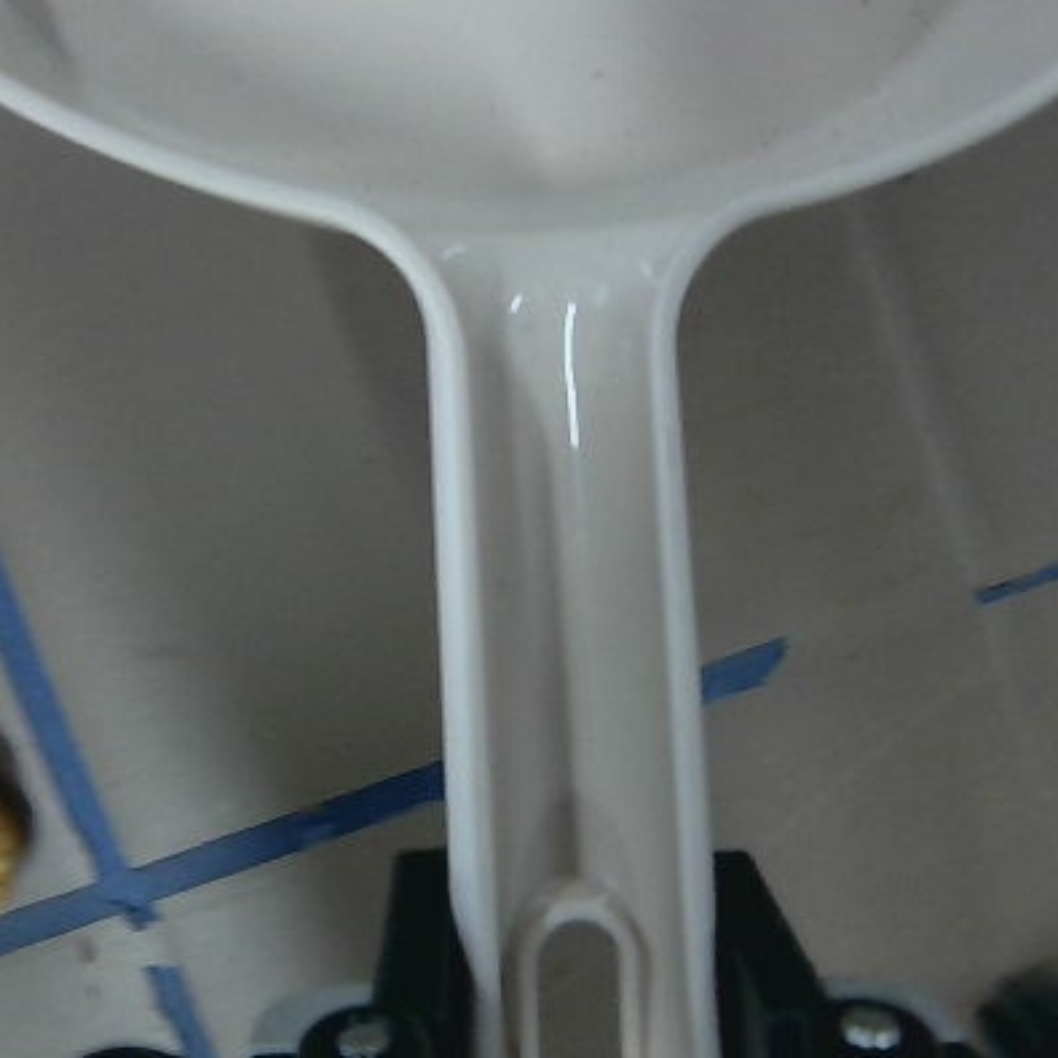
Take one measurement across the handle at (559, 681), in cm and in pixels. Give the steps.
Physical size ≈ 2.8 cm
Edge pixels: (447, 686), (696, 677)
Size in the image = √((696 − 447)² + (686 − 677)²) = 249 px
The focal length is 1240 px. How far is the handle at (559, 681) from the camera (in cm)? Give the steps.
Distance from the camera = focal length × physical size / size in the image = 1240 × 2.8 / 249 = 13.9 cm
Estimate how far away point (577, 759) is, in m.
0.144
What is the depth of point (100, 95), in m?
0.194
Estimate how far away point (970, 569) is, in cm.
31.4
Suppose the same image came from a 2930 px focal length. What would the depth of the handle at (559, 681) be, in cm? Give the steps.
Distance from the camera = focal length × physical size / size in the image = 2930 × 2.8 / 249 = 32.9 cm
